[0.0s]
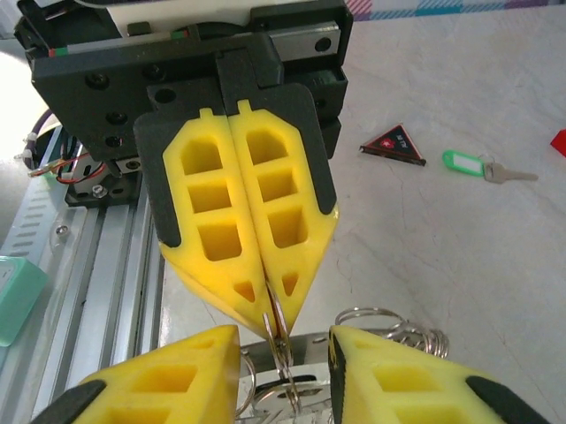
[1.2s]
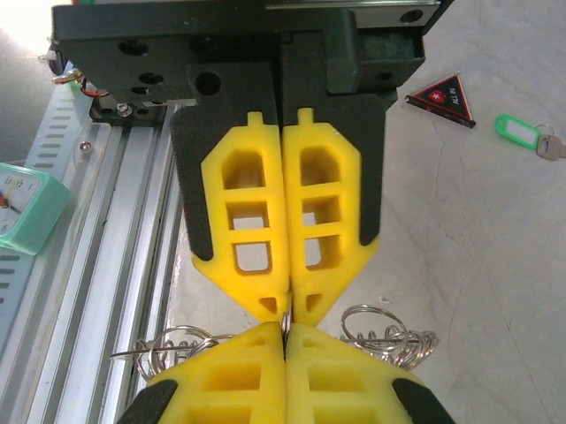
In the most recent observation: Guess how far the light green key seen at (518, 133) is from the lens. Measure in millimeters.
319 millimetres

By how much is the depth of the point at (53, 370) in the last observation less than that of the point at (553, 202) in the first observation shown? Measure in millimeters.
91 millimetres

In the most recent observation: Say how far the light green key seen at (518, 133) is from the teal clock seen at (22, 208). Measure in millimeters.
425 millimetres

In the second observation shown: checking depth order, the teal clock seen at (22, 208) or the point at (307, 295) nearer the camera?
The point at (307, 295)

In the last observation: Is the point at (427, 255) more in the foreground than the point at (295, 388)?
No

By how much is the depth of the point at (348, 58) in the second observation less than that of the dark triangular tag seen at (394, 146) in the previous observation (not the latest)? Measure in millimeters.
291 millimetres

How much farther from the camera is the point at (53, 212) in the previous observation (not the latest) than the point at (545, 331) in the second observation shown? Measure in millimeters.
85 millimetres

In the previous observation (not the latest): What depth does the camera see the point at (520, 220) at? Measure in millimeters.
319 millimetres

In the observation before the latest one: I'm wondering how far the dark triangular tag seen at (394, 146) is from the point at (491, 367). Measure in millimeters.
226 millimetres

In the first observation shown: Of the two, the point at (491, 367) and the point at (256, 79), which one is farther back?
The point at (491, 367)

